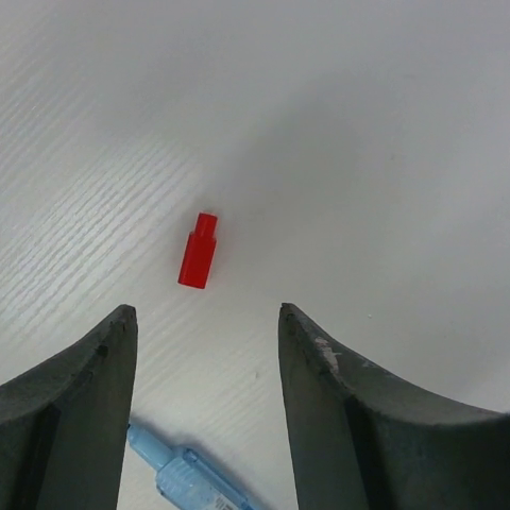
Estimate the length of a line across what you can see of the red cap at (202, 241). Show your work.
Real size ≈ 3.4 cm
Edge pixels: (191, 286), (209, 214)
Size in the image = √((209 − 191)² + (286 − 214)²) = 74 px
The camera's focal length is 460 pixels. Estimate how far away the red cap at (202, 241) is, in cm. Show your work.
Distance = focal length × real size ÷ size in the image = 460 × 3.4 ÷ 74 = 21.1 cm
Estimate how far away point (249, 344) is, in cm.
22.5
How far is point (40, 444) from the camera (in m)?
0.07
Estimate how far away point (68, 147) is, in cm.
20.9
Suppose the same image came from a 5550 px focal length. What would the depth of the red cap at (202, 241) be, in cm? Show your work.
Distance = focal length × real size ÷ size in the image = 5550 × 3.4 ÷ 74 = 255.0 cm
